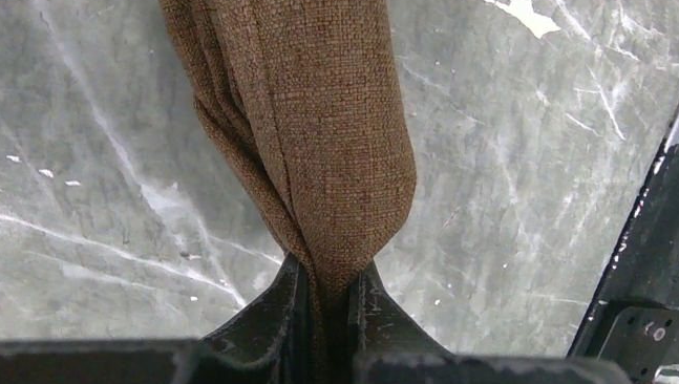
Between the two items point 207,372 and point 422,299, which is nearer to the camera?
point 207,372

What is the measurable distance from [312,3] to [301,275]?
0.06 meters

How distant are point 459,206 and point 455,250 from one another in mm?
25

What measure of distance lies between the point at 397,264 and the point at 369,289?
4.92 inches

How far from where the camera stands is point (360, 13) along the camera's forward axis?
0.10 m

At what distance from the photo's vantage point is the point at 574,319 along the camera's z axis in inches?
11.27

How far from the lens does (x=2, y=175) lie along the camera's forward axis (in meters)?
0.16

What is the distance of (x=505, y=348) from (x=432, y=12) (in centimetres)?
20.2

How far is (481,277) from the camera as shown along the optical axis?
0.815ft

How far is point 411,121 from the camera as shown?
20.5 cm

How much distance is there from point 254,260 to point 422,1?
133 mm

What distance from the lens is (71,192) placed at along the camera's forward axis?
0.563ft

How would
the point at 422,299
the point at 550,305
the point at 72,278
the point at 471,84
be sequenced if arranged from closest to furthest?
1. the point at 72,278
2. the point at 471,84
3. the point at 422,299
4. the point at 550,305

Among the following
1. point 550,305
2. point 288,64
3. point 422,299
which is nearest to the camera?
point 288,64

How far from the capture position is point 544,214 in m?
0.25

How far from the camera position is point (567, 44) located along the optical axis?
0.22 metres

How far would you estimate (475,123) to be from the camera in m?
0.22

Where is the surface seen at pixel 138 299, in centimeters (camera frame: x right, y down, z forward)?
(-8.5, 4.5, 19.2)

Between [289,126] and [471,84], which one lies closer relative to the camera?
[289,126]

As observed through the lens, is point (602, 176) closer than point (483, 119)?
No

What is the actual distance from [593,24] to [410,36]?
0.10 metres

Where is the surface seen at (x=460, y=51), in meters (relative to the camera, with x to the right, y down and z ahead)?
(0.054, -0.063, 0.202)

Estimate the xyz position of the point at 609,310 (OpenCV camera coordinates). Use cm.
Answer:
(17.9, 7.8, 29.0)
